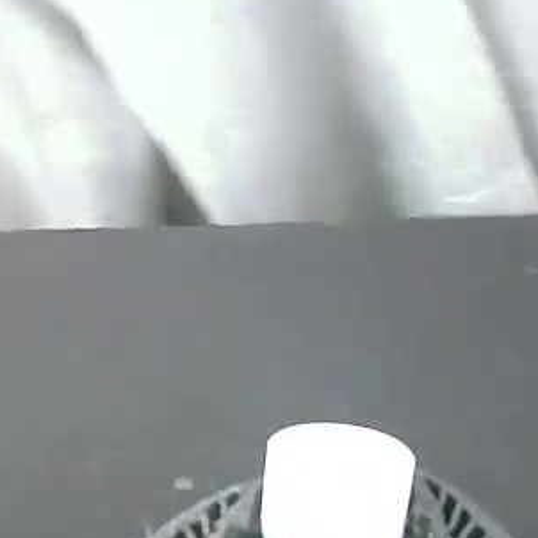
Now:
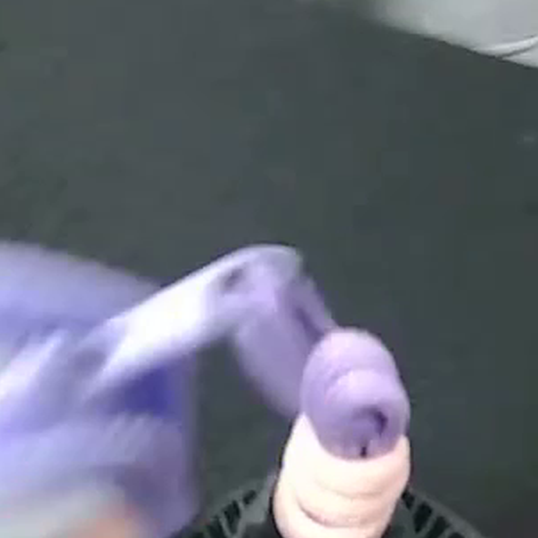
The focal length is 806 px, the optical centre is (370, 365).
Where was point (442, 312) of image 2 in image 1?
[501, 411]
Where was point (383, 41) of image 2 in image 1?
[401, 230]
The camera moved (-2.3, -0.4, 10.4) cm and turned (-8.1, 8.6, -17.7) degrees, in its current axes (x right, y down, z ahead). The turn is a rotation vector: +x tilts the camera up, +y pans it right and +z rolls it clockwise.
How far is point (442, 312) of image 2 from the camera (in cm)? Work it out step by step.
In image 1: (501, 411)
Lens distortion: small
Corrected for the turn = (501, 411) rotated by (8.1, -8.6, 17.7) degrees = (378, 317)
Shift in x = 378 - 442 = -64 px
Pixels from centre = 378 - 370 = 8 px
Depth = (focal length × move right - pixels from centre × move ahead) / shift = (806 × (-2.3) - 8 × 10.4) / (-64) = (-1853.8 - 83.2) / (-64) = -1937 / (-64) = 30.3 cm
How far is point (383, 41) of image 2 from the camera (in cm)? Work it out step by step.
In image 1: (401, 230)
Lens distortion: small
Corrected for the turn = (401, 230) rotated by (8.1, -8.6, 17.7) degrees = (340, 108)
Shift in y = 108 - 41 = 67 px
Pixels from centre = 108 - 365 = -257 px
Depth = (focal length × move down - pixels from centre × move ahead) / shift = (806 × (-0.4) - (-257) × 10.4) / 67 = (-322.4 - (-2672.8)) / 67 = 2350.4 / 67 = 35.1 cm
